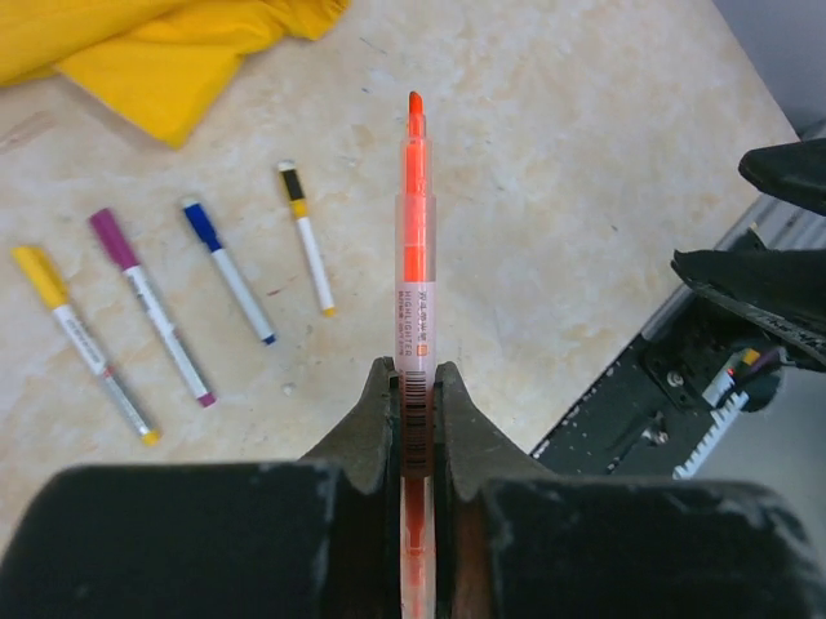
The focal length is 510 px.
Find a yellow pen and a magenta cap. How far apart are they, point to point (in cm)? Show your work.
Yellow pen: at (32, 261), depth: about 29.6 cm
Magenta cap: at (105, 225), depth: about 31.0 cm
Difference in the image plane: about 4.2 cm
Depth difference = 31.0 - 29.6 = 1.4 cm
Distance = sqrt(difference in the image plane^2 + depth difference^2) = sqrt(4.2^2 + 1.4^2) = 4.4 cm
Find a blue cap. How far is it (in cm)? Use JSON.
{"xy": [194, 212], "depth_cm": 32.6}
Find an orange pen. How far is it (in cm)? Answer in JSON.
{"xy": [417, 203], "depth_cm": 11.8}
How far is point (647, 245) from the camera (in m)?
0.467
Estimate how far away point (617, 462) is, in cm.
42.6
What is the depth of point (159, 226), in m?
0.330
